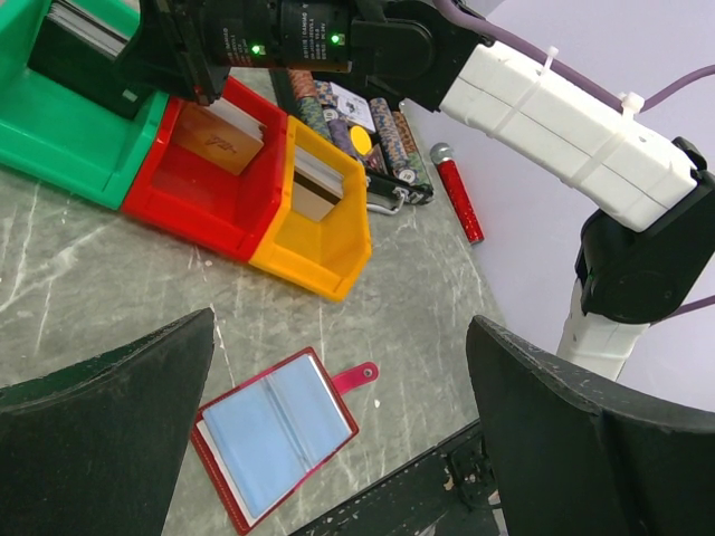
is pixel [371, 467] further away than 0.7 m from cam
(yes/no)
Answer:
No
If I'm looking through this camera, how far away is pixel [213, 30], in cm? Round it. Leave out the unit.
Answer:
30
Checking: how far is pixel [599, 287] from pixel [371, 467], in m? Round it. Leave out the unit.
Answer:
0.28
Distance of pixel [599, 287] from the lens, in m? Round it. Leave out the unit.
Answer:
0.35
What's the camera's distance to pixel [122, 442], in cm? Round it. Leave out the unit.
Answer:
9
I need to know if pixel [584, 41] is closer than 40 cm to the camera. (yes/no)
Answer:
No
